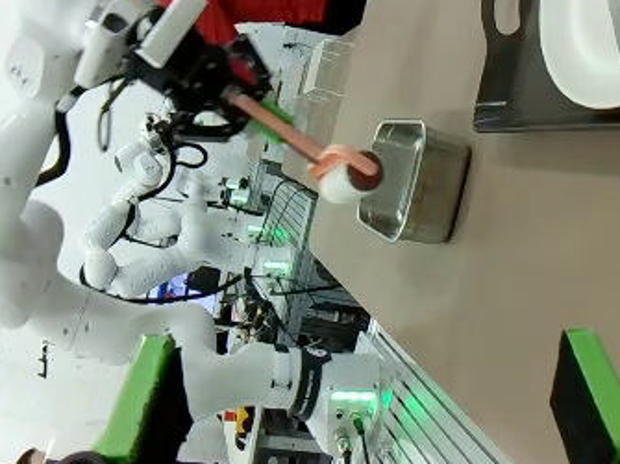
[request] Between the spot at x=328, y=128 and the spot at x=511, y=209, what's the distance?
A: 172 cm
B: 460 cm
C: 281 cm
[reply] A
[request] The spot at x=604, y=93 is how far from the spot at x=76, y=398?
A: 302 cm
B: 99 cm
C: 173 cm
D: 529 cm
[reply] D
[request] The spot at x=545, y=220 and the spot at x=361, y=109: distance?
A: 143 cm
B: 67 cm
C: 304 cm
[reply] B
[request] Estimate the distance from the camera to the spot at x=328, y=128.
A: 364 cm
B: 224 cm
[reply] B
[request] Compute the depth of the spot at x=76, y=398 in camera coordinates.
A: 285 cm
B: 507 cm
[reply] B
